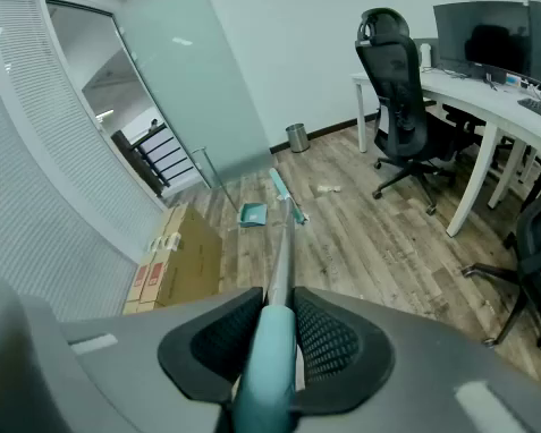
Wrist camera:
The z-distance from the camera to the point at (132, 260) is 84.8 cm.
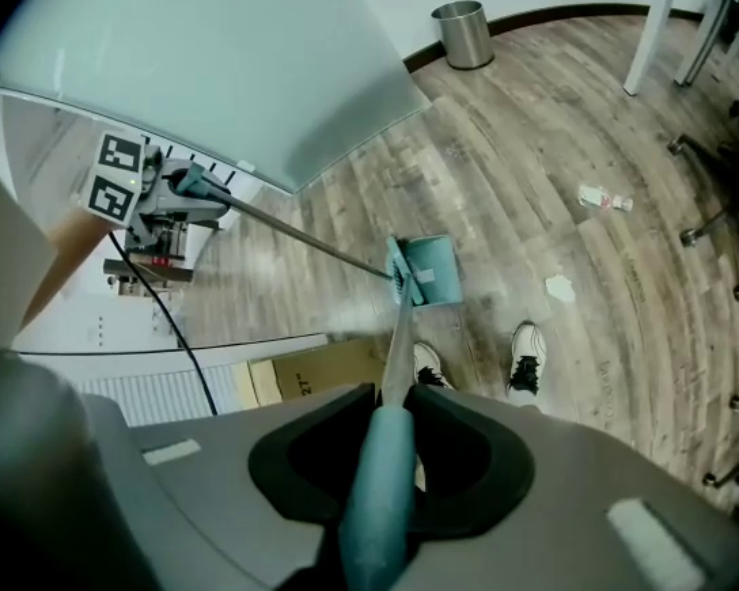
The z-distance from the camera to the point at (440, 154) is 68.9 cm.
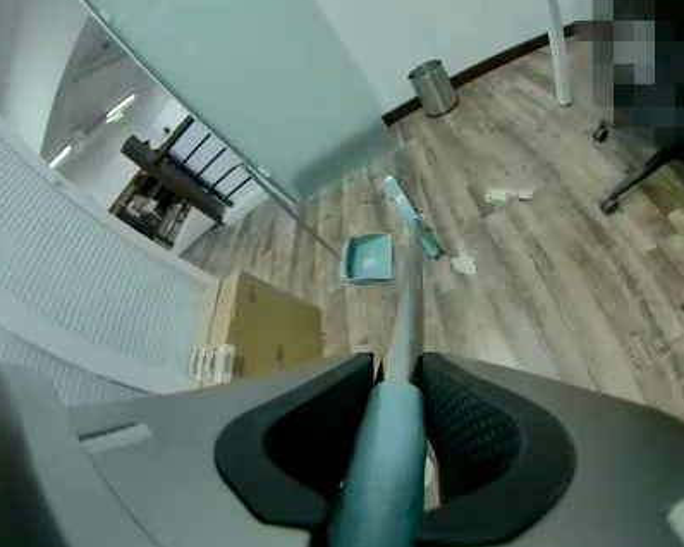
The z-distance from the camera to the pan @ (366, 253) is 122.9 cm.
